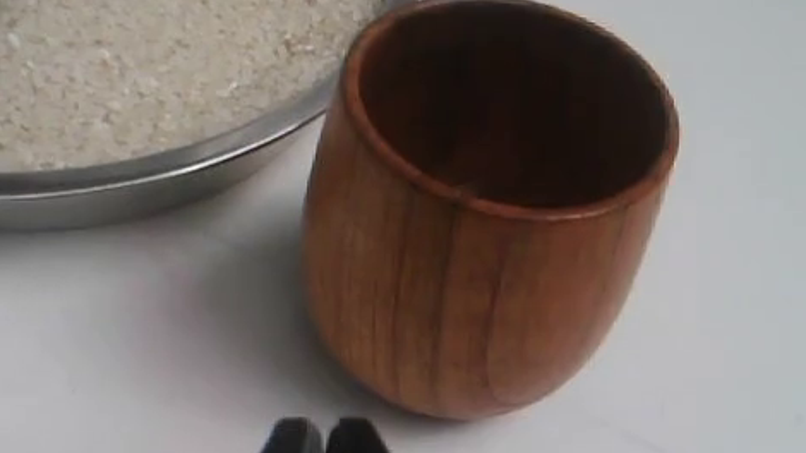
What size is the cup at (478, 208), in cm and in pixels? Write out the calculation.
Physical span ≈ 9.3 cm
Edges: (413, 410), (544, 5)
Apparent span = √((544 - 413)² + (410 - 5)²) = 426 px
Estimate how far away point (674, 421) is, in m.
0.213
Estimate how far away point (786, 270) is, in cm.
24.8
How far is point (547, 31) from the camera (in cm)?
18.5
